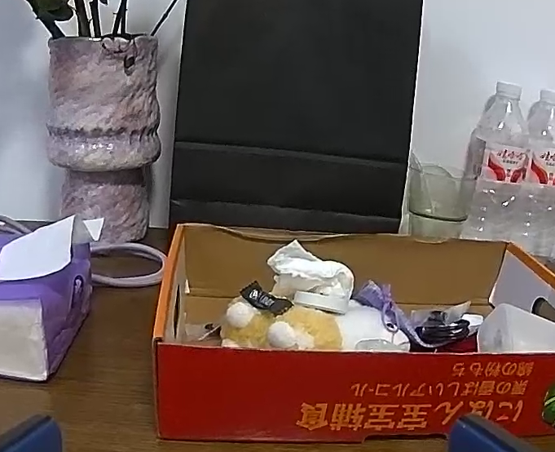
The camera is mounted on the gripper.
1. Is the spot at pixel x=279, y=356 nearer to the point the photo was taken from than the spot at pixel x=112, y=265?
yes
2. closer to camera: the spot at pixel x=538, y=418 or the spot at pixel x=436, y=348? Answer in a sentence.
Between the spot at pixel x=436, y=348 and the spot at pixel x=538, y=418, the nearer to the camera turns out to be the spot at pixel x=538, y=418.
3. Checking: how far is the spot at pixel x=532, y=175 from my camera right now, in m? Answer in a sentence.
The camera is separated from the spot at pixel x=532, y=175 by 0.705 meters.
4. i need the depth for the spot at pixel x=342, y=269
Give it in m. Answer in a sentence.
The distance from the camera to the spot at pixel x=342, y=269 is 0.449 meters.
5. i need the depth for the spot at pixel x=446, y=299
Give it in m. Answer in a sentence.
The distance from the camera to the spot at pixel x=446, y=299 comes out to 0.588 meters.
